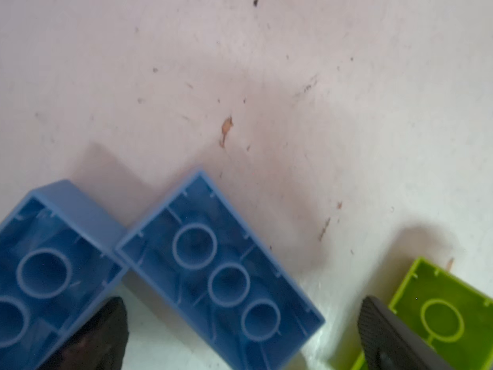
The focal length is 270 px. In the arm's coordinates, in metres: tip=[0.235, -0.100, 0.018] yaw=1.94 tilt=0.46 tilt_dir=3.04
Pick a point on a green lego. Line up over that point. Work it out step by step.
Green lego: pixel (461, 322)
Where the gripper would land: (241, 316)
Error right in the image ≈ 0.080 m
Error up in the image ≈ -0.004 m
Image right, in the arm's axes = (cos(yaw), sin(yaw)) = (cos(1.94), sin(1.94)) = (-0.361, 0.933)
Image up, in the arm's axes = (-sin(yaw), cos(yaw)) = (-0.933, -0.361)
Move = error right × image right + error up × image up = 0.080 × (-0.361, 0.933) + (-0.004) × (-0.933, -0.361) = (-0.025, 0.076) m
Goal = tip + move = (0.235, -0.100) + (-0.025, 0.076) = (0.210, -0.024) m
Length of the move = √((-0.025)² + 0.076²) = 0.080 m
Already lined up (within 0.02 m)? 0.080 ≥ 0.02, so no
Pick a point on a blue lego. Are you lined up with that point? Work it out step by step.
Blue lego: pixel (192, 248)
Where the gripper would land: (241, 316)
Error right in the image ≈ -0.016 m
Error up in the image ≈ 0.027 m
Image right, in the arm's axes = (cos(yaw), sin(yaw)) = (cos(1.94), sin(1.94)) = (-0.361, 0.933)
Image up, in the arm's axes = (-sin(yaw), cos(yaw)) = (-0.933, -0.361)
Move = error right × image right + error up × image up = -0.016 × (-0.361, 0.933) + 0.027 × (-0.933, -0.361) = (-0.019, -0.025) m
Goal = tip + move = (0.235, -0.100) + (-0.019, -0.025) = (0.216, -0.125) m
Length of the move = √((-0.019)² + (-0.025)²) = 0.031 m
Lined up (within 0.02 m)? 0.031 ≥ 0.02, so no
